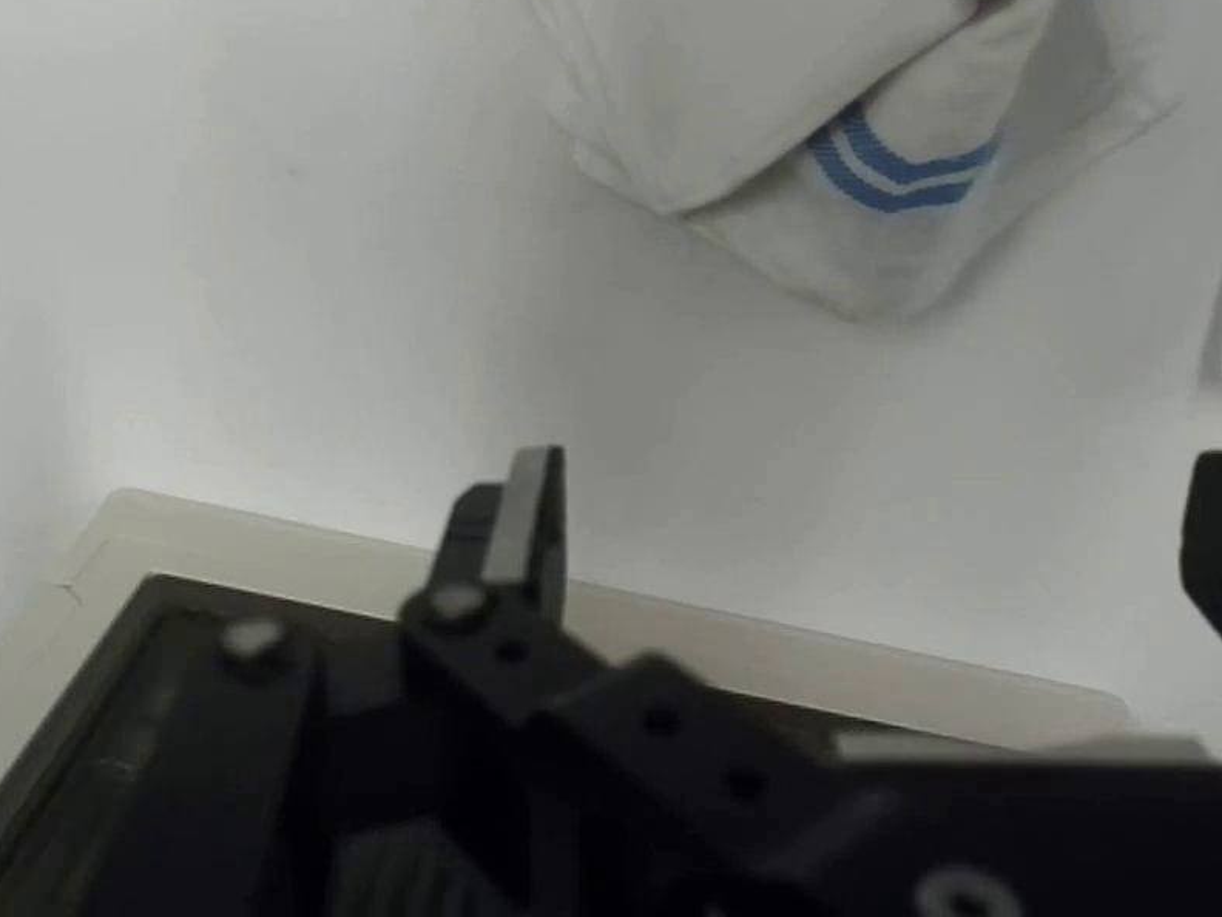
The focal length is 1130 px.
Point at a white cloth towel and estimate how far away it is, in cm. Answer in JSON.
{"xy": [844, 19], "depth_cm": 34.3}
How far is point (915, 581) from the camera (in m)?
0.496
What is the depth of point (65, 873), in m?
0.352
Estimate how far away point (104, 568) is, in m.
0.465
